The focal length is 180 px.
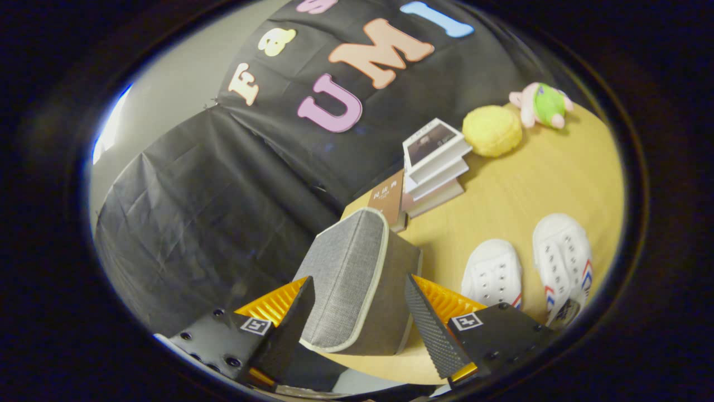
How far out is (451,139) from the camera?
0.38 metres

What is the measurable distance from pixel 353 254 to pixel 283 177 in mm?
938

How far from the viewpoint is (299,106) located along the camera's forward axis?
0.80 meters

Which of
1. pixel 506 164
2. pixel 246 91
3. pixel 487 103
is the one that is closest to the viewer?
pixel 506 164

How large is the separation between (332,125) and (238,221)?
752 mm

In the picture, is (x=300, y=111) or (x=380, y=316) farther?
(x=300, y=111)

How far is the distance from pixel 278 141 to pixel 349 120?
0.50 metres

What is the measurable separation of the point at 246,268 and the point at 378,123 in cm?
102.1

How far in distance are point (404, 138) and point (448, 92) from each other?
1.126 ft

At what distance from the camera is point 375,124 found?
793mm

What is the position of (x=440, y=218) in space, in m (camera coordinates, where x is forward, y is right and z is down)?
(0.405, 0.189, 0.028)

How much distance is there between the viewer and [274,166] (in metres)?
1.00

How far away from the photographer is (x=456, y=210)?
38.0 centimetres

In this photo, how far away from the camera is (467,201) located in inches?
14.53

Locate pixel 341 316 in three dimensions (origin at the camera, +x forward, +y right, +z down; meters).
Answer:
(0.174, -0.022, 0.143)

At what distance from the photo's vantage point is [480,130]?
0.33 meters

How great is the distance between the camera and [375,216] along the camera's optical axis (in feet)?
0.98

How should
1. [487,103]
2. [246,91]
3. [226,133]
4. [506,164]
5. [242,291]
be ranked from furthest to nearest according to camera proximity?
1. [226,133]
2. [246,91]
3. [242,291]
4. [487,103]
5. [506,164]

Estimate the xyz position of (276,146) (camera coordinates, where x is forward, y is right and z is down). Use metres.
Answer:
(1.004, -0.528, -0.448)

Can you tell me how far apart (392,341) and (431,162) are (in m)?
0.42

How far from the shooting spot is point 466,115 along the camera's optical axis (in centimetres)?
59.6

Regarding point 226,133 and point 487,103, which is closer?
point 487,103
